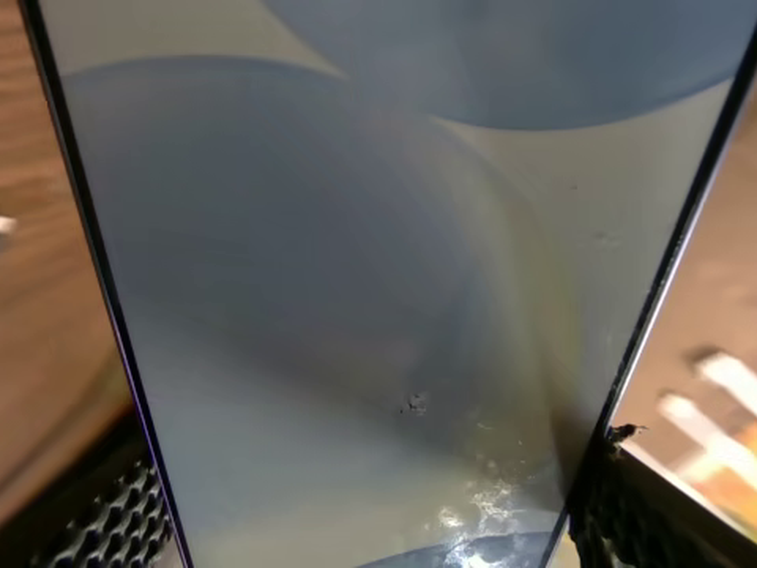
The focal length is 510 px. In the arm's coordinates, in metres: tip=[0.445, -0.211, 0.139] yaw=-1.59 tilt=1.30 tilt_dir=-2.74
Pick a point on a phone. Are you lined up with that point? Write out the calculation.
Phone: pixel (390, 180)
Where the gripper would land, going straight down: (346, 466)
Error right in the image ~ 0.039 m
Error up in the image ~ 0.039 m
Image right, in the arm's axes = (cos(yaw), sin(yaw)) = (cos(-1.59), sin(-1.59)) = (-0.019, -1.000)
Image up, in the arm's axes = (-sin(yaw), cos(yaw)) = (1.000, -0.019)
Move = error right * image right + error up * image up = 0.039 * (-0.019, -1.000) + 0.039 * (1.000, -0.019) = (0.038, -0.040) m
Goal = tip + move = (0.445, -0.211) + (0.038, -0.040) = (0.483, -0.251) m
Distance to move = sqrt(0.038**2 + (-0.040)**2) = 0.055 m
Lined up (within 0.02 m)? 0.055 >= 0.02, so no
